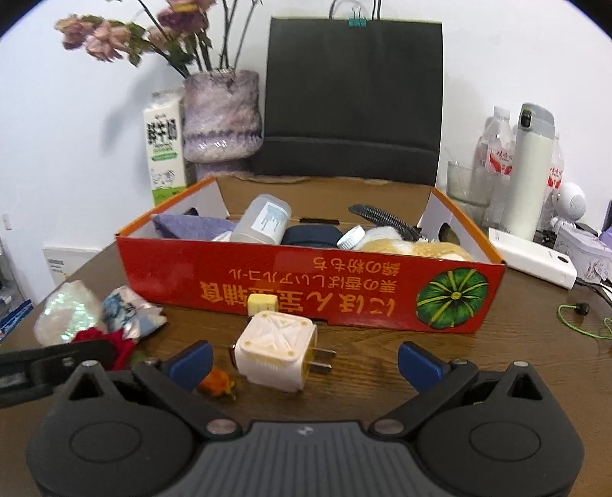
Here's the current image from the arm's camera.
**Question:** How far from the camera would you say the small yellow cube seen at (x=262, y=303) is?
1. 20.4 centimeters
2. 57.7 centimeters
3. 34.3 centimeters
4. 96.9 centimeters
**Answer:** 1. 20.4 centimeters

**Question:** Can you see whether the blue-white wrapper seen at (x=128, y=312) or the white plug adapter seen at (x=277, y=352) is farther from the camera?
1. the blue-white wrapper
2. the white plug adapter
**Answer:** 1. the blue-white wrapper

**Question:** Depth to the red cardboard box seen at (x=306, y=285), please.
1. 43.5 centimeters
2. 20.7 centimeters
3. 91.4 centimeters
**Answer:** 2. 20.7 centimeters

